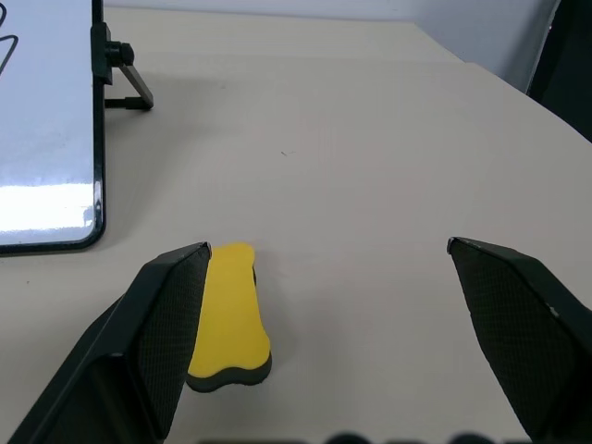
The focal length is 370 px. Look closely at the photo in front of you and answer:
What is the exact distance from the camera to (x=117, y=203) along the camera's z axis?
0.740ft

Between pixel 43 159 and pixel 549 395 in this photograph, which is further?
pixel 43 159

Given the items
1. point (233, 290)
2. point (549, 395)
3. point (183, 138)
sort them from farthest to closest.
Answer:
1. point (183, 138)
2. point (233, 290)
3. point (549, 395)

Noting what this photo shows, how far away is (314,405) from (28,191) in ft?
0.584

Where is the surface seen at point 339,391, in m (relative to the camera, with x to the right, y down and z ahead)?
(0.021, 0.073, 0.156)

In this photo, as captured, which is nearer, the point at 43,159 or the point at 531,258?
the point at 531,258

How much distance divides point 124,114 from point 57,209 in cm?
13.4

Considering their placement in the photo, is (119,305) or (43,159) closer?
(119,305)

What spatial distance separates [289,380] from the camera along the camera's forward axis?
160 mm

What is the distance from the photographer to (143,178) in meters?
0.243

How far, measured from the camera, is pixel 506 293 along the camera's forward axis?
77 millimetres

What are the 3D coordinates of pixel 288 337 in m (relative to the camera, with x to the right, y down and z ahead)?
(-0.001, 0.055, 0.174)

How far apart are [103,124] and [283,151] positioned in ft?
0.426

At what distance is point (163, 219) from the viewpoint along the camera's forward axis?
222 mm

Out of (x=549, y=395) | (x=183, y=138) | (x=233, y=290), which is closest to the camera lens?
(x=549, y=395)

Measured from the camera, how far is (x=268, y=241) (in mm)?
219

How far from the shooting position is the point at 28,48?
0.199 m

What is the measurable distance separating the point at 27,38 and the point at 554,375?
269 millimetres

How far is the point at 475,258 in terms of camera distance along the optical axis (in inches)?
3.54

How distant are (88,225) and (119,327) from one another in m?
0.159

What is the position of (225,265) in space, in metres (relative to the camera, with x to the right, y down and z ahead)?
(-0.032, 0.022, 0.181)

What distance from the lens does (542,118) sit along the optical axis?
0.385 m

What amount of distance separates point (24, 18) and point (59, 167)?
0.292 ft
